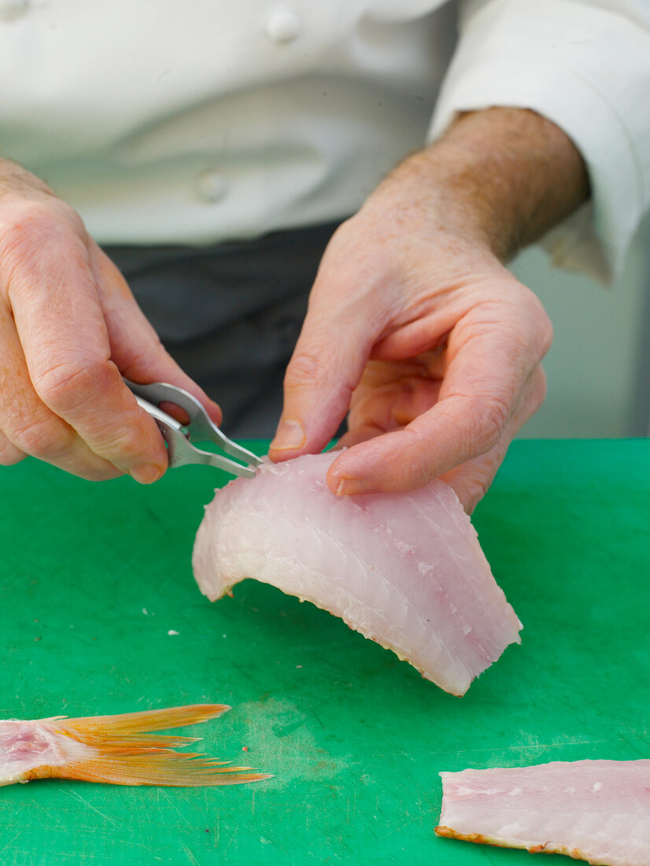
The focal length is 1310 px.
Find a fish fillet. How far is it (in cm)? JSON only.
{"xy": [363, 564], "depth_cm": 46.6}
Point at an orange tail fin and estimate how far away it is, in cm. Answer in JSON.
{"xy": [142, 751], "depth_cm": 45.0}
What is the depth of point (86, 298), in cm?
46.9
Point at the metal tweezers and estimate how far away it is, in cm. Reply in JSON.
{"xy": [191, 431], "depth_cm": 51.4}
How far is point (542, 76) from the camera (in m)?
0.625
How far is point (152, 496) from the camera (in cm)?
60.3
